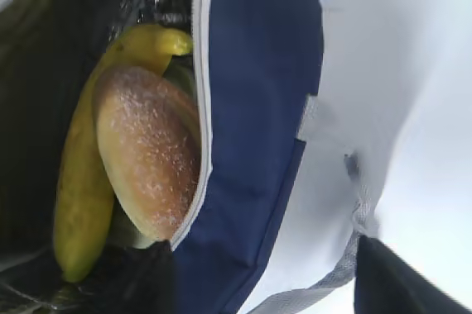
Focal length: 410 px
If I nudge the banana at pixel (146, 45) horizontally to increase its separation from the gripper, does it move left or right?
left
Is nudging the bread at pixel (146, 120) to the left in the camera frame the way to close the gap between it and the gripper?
no
